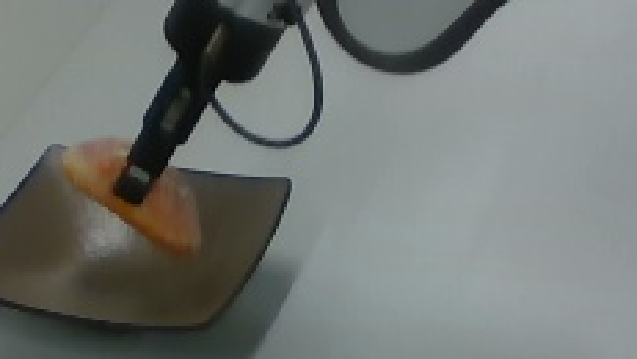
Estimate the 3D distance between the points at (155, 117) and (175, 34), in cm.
5.7
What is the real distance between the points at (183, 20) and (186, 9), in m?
0.008
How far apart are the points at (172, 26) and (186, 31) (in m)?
0.015
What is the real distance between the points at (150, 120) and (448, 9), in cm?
24.4
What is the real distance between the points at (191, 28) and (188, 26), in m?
0.003
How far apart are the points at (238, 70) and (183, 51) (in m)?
0.039
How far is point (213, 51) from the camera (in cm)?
110.9
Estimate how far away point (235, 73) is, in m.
1.121
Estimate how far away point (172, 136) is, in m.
1.122
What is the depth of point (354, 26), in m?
0.963
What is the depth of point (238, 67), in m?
1.118
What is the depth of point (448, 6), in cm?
94.1
